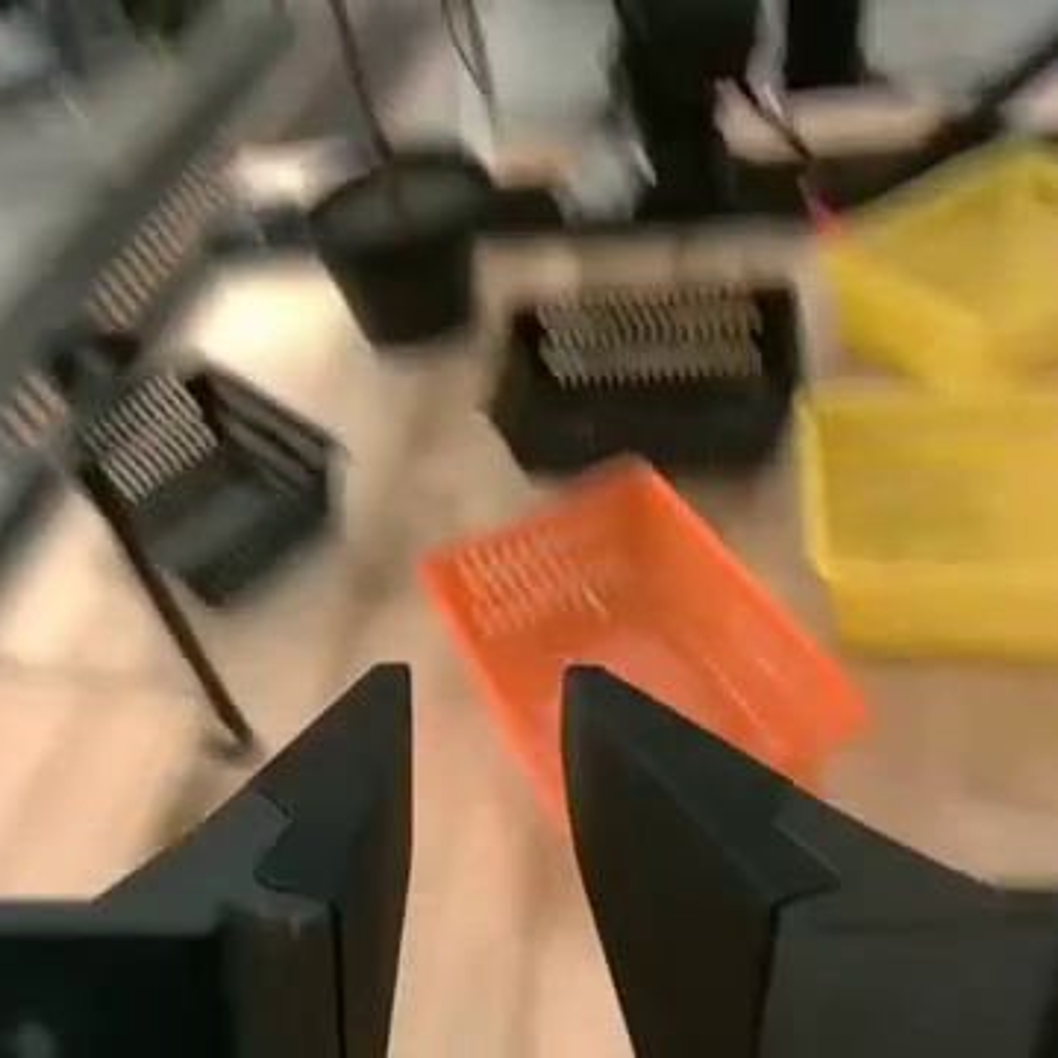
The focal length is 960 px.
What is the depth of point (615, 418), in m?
0.460
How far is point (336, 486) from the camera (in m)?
0.491
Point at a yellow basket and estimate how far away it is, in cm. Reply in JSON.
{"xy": [1044, 524], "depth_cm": 42.0}
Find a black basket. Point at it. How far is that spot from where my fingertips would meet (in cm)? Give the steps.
Where the fingertips would meet: at (490, 704), depth ≈ 11.0 cm
Black basket: at (612, 386), depth ≈ 47.9 cm
Ahead = object depth - fingertip depth = 47.9 - 11.0 = 36.9 cm
Right of the fingertips ≈ 9.6 cm
Down from the fingertips ≈ -9.5 cm
Distance = √(ahead² + right² + down²) = √(36.9² + 9.6² + (-9.5)²) = 39.3 cm
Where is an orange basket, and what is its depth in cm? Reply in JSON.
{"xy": [606, 583], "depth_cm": 44.1}
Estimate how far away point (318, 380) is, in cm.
58.4
